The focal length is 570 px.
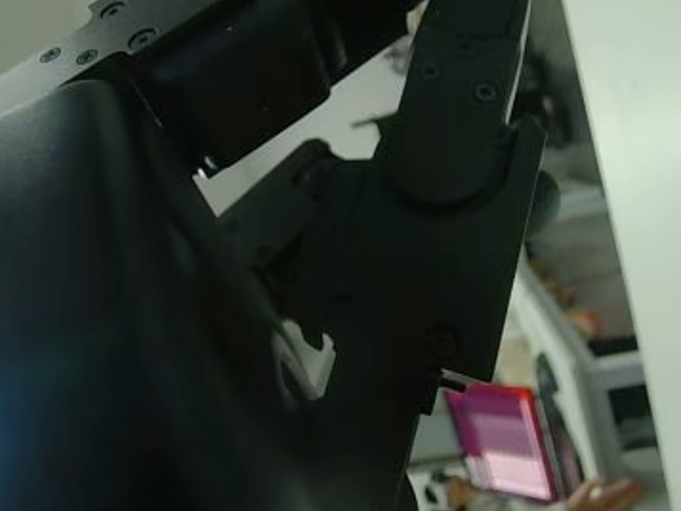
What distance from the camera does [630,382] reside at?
936mm

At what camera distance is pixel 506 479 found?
4.605 feet

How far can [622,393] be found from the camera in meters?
0.948

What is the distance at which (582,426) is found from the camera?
987 millimetres
